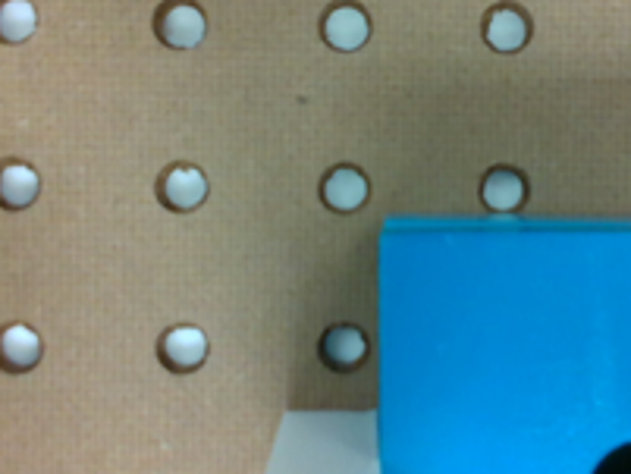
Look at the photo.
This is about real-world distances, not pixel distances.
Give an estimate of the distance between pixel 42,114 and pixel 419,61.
59 mm.
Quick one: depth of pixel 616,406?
123 mm.
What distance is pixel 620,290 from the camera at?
122 mm.
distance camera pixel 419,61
149 mm.
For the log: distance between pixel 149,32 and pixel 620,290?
80 mm.
